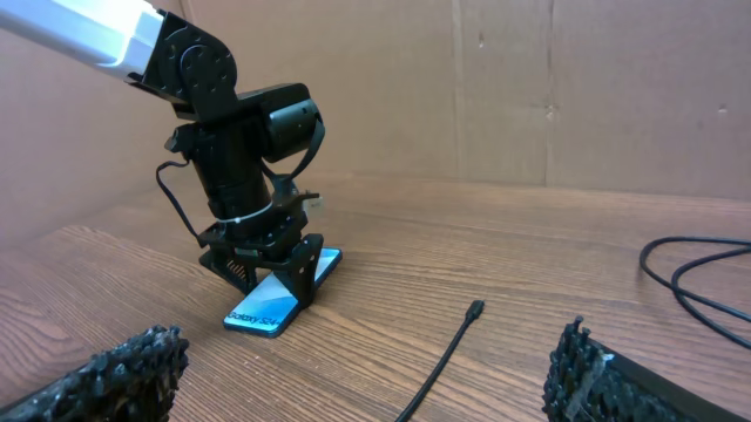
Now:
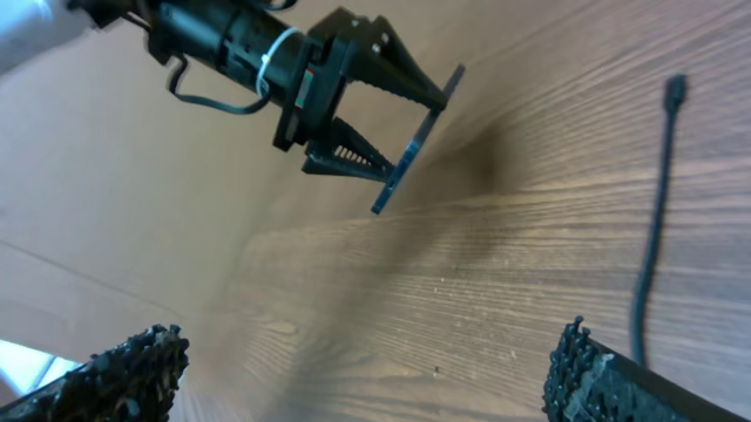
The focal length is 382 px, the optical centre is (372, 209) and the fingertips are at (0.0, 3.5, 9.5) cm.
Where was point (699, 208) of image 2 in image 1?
[454, 388]
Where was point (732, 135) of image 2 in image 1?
[489, 352]
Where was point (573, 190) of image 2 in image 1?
[389, 338]
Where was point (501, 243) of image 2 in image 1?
[321, 351]
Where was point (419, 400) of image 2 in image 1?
out of view
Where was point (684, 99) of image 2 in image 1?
[478, 317]
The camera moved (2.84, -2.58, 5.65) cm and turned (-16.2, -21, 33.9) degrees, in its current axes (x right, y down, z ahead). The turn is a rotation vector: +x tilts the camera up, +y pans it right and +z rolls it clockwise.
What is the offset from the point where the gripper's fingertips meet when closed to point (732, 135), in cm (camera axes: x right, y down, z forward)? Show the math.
Same point in image 1: (489, 352)
Lens distortion: small, but there's too little parallax to triangulate reliably
Depth by eye ≈ 21.0 cm
Right of the camera ≈ 20.0 cm
Down from the camera ≈ -4.1 cm
From the fingertips = (right, down, depth) - fingertips = (20.0, -4.1, 21.0) - (0.0, 3.5, 9.5) = (20.0, -7.6, 11.5) cm
Would the fingertips close on that exact spot? no
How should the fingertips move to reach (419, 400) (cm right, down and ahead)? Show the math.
Same point in image 1: out of view, so can't triangulate
Depth by eye ≈ 29.1 cm
Right of the camera ≈ 3.6 cm
Down from the camera ≈ 14.7 cm
From the fingertips = (right, down, depth) - fingertips = (3.6, 14.7, 29.1) - (0.0, 3.5, 9.5) = (3.6, 11.2, 19.6) cm
Would the fingertips close on that exact spot? no
